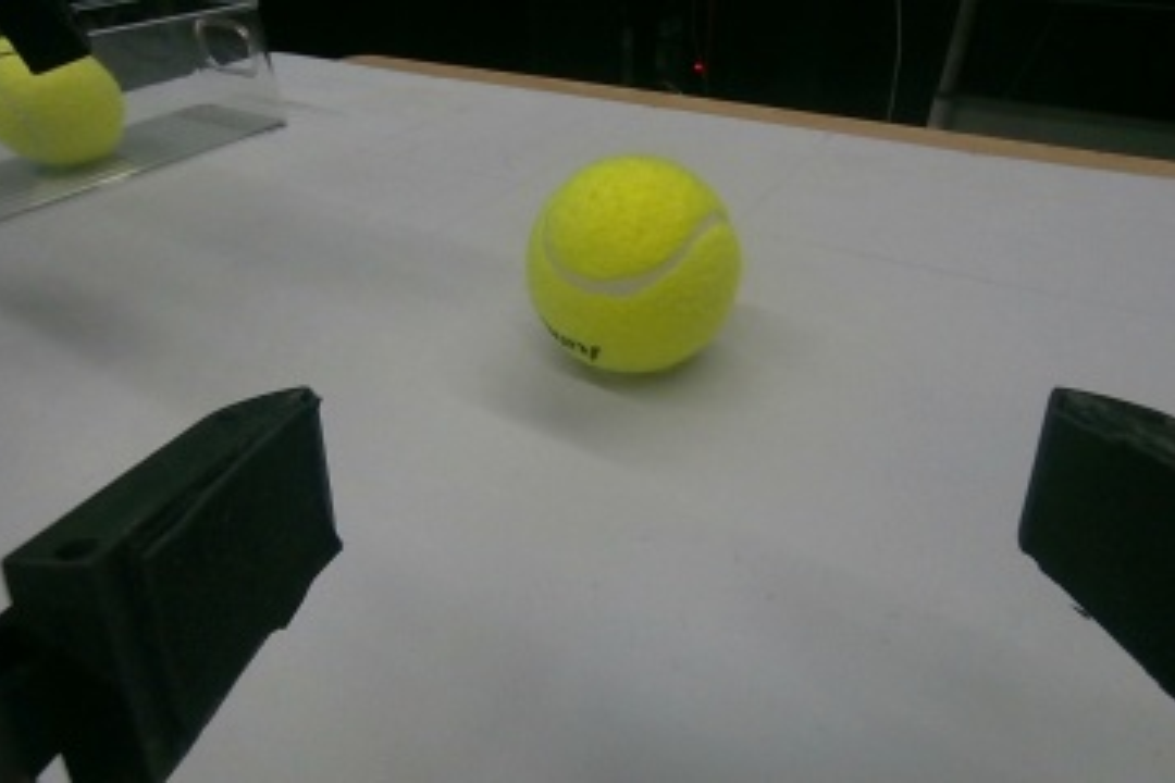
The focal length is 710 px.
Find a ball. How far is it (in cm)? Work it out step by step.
Position in the image: (634, 256)
Edge pixels: (633, 158), (633, 370)
Span in the image = 370 - 158 = 212 px
Physical span: about 6.1 cm
Depth = focal length * physical span / span in the image = 710 * 6.1 / 212 = 20.4 cm
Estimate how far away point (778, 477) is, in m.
0.198
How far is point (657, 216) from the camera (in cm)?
19.3
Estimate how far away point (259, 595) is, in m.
0.074
